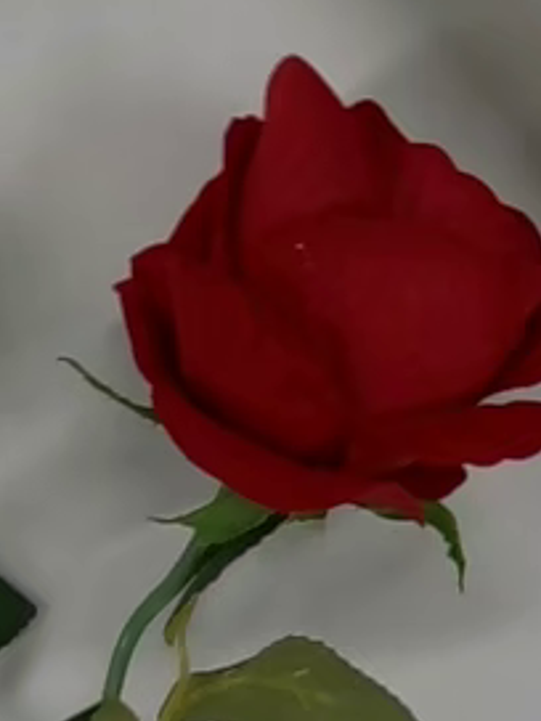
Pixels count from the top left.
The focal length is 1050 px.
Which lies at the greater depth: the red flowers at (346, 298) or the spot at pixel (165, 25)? spot at pixel (165, 25)
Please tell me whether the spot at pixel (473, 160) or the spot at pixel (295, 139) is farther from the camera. spot at pixel (473, 160)
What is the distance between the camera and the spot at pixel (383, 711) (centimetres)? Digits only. 21.5
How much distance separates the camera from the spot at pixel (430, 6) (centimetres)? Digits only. 22.9
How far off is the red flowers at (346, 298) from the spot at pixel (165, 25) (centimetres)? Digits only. 8.3
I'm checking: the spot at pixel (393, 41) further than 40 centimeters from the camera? no
